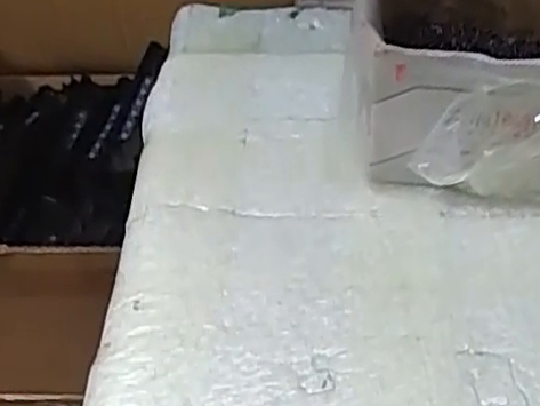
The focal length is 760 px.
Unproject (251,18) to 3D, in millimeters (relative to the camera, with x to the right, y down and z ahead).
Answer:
(-9, -106, 458)

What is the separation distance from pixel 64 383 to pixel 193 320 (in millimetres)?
590

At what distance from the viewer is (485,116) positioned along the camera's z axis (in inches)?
12.70

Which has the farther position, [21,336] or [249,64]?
[21,336]

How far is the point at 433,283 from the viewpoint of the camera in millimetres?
325

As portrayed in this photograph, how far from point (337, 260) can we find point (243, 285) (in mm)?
44

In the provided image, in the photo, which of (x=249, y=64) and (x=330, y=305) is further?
(x=249, y=64)

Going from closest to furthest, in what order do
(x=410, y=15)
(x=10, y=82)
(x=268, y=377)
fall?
(x=268, y=377), (x=410, y=15), (x=10, y=82)

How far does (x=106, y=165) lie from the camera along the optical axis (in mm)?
1071

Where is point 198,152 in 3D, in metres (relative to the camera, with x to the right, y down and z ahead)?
(-0.035, -0.024, 0.387)

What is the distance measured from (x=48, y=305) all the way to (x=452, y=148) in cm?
50.7

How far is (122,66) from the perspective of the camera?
1.238 meters

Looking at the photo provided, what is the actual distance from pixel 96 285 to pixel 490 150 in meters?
0.459

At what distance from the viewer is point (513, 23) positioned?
15.01 inches

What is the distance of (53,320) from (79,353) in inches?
2.58

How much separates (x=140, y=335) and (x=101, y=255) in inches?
14.47

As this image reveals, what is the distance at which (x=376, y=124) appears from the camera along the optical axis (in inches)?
13.42

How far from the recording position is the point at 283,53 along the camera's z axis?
0.436 metres

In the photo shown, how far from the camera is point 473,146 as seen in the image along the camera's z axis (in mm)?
337

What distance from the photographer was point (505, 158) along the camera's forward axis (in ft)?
1.077

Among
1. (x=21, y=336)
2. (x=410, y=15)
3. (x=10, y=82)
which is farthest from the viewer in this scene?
(x=10, y=82)

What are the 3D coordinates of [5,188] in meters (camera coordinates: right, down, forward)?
(-0.352, -0.017, 1.081)
